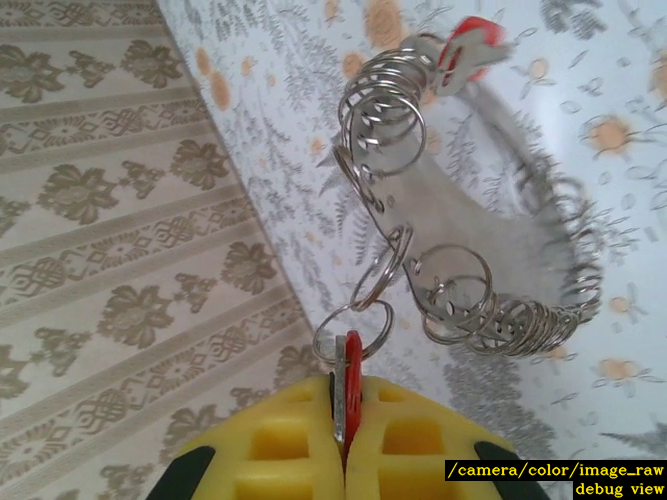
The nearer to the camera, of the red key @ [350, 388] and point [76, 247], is the red key @ [350, 388].
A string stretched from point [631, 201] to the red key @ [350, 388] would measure 7.6 inches.
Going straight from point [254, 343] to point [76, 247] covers 8.4 inches.
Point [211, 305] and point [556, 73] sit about 15.5 inches from each other.
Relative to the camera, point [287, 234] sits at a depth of 17.6 inches.
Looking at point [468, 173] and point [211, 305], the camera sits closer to point [468, 173].
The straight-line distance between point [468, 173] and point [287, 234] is 9.3 inches.
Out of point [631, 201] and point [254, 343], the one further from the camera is point [254, 343].
